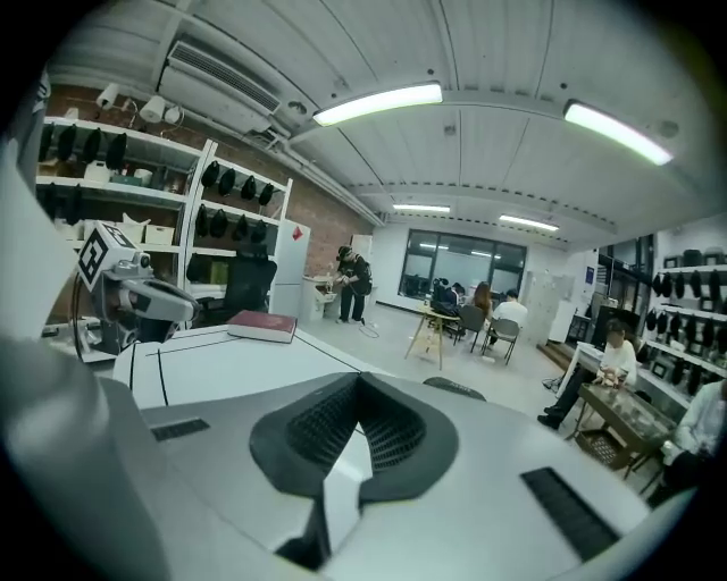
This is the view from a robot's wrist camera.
### Quick one: depth of the spot at pixel (401, 302)? Report lengths in m. A rough figure will do.
5.3 m

### How do the spot at pixel (491, 190) and the spot at pixel (374, 234) compare, which is closer to the camera?
The spot at pixel (491, 190)

### Check: the spot at pixel (231, 266) nearer than 2 m to camera? Return a boolean.
True

### Please report the distance between the lens and the spot at pixel (464, 379). Report lengths in m. A rough figure will do.
1.8 m

### What's the camera depth reading for the spot at pixel (356, 266)? Report lengths in m. A rough figure will do.
3.0 m

